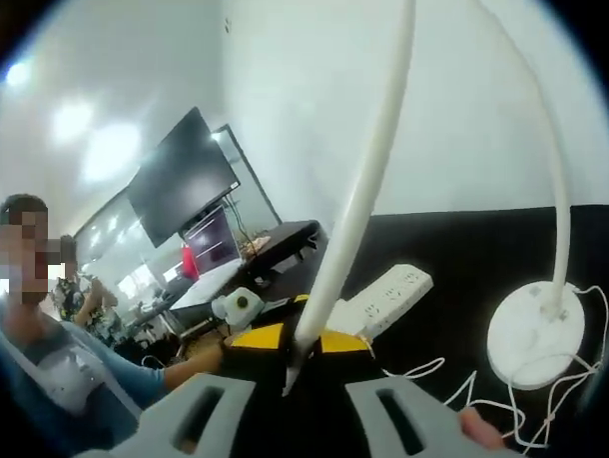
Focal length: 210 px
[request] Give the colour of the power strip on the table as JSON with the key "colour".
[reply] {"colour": "white"}
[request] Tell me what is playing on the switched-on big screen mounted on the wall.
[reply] Nothing; the big screen is dark.
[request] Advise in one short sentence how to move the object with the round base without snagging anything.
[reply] Clear the loose cable away from the base first, then lift it slowly while keeping it upright.
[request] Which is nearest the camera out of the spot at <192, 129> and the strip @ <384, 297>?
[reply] The strip @ <384, 297>
